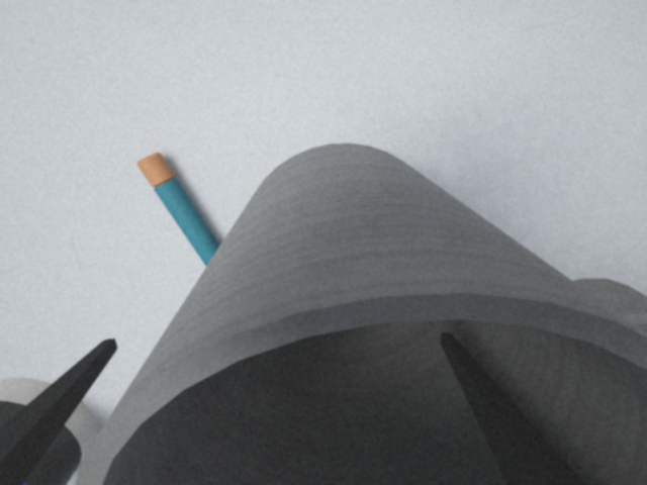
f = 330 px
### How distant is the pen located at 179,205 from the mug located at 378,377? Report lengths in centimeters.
11

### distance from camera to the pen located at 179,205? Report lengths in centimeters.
13

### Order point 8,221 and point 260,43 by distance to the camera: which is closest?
point 260,43

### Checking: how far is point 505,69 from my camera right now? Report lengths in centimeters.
12

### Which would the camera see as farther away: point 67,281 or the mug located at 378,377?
point 67,281

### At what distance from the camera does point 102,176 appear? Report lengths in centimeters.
14

